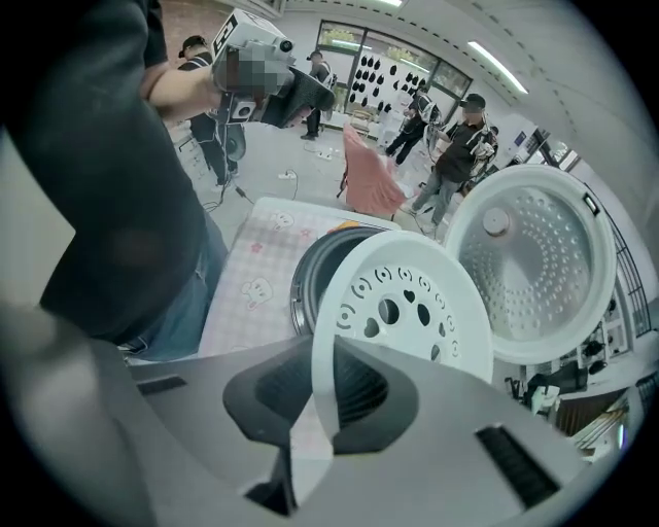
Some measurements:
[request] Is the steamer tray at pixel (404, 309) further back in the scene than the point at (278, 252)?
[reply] No
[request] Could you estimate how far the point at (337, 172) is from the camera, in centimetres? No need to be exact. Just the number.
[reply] 215
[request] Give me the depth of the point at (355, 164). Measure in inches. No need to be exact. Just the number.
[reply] 42
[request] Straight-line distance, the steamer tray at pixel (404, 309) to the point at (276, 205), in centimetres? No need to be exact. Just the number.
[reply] 57
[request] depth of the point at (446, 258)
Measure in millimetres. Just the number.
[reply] 141
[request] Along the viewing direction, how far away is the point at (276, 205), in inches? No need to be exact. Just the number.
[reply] 22
